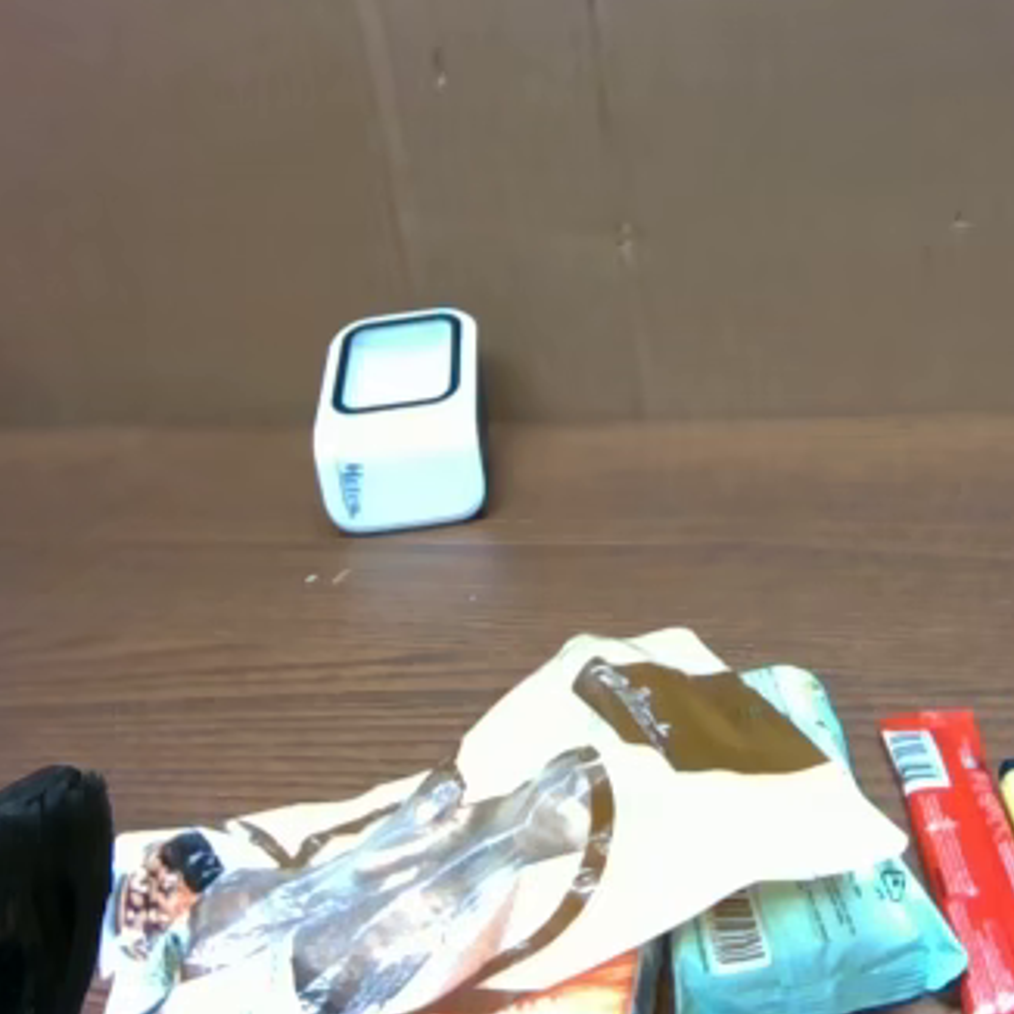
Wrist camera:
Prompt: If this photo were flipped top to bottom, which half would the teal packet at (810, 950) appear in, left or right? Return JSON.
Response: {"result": "right"}

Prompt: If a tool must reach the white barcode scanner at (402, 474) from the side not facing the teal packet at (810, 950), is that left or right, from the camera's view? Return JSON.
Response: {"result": "left"}

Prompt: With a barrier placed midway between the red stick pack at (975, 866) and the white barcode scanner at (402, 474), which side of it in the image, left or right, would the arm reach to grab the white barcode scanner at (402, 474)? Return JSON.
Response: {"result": "left"}

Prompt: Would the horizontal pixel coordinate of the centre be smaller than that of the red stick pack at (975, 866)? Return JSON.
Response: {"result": "yes"}

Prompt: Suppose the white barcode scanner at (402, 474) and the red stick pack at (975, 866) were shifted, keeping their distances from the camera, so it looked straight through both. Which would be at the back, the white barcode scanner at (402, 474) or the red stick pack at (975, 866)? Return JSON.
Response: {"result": "the white barcode scanner"}

